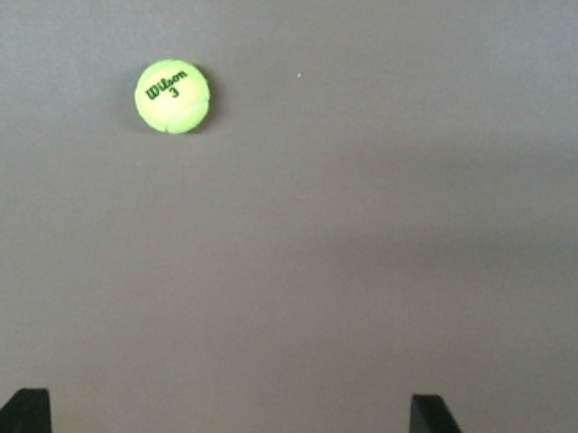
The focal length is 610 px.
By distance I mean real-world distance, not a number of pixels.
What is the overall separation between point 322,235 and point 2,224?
1.085ft

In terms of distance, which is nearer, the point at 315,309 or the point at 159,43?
the point at 159,43

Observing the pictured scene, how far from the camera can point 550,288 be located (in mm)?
655

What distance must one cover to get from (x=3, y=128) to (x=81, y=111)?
8.1cm

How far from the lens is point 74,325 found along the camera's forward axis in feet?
2.117

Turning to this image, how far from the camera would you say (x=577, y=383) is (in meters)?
0.677

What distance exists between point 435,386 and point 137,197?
0.377 metres

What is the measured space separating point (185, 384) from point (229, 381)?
0.048 m

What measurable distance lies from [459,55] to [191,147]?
0.281 meters

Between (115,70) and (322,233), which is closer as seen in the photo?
(115,70)

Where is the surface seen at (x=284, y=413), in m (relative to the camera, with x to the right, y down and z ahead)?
(-0.006, 0.215, 0.673)

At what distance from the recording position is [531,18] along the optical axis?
599 mm

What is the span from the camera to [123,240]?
629 mm

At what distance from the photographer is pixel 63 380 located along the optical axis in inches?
25.87

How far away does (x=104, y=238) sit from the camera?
24.70 inches

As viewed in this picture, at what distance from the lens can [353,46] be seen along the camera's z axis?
0.598 metres

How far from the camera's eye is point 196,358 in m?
0.657

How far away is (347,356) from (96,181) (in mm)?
321

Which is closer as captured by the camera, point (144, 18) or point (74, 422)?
point (144, 18)

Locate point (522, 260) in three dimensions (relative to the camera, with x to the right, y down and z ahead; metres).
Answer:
(0.244, 0.046, 0.647)

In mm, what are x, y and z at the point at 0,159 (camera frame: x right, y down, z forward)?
(-293, -58, 608)

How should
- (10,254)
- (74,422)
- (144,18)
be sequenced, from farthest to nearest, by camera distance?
(74,422) > (10,254) > (144,18)

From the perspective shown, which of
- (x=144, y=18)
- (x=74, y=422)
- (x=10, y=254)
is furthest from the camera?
(x=74, y=422)
